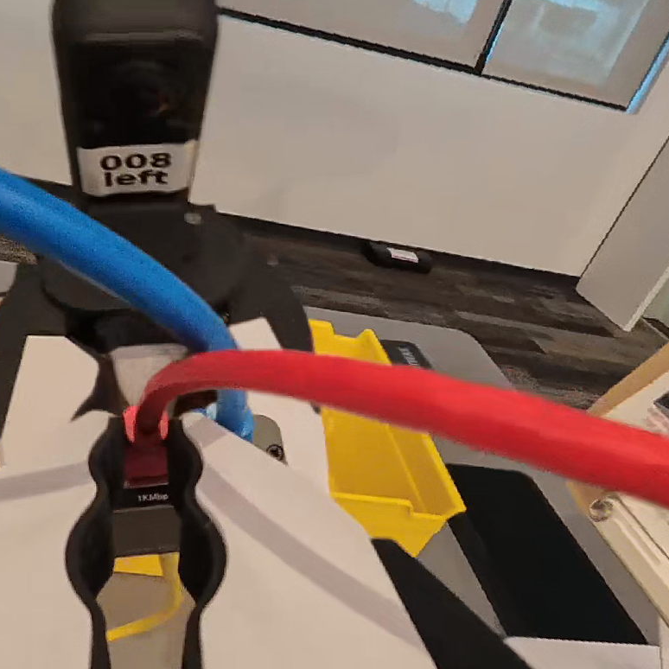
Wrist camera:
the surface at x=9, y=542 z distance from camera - 0.08 meters
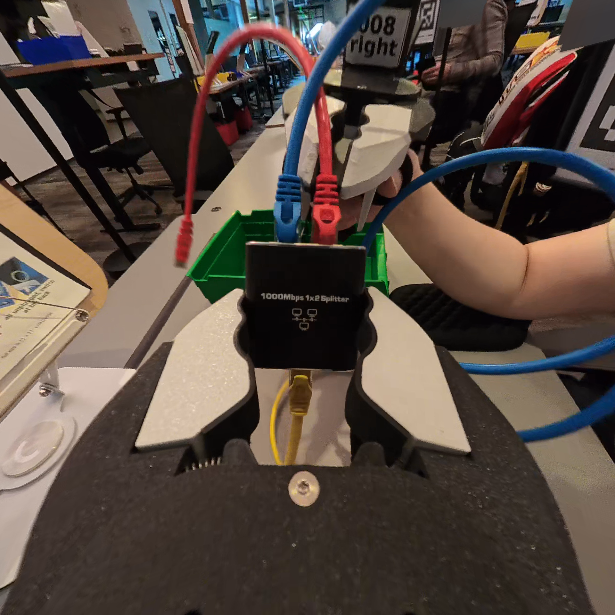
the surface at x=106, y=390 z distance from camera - 0.37 meters
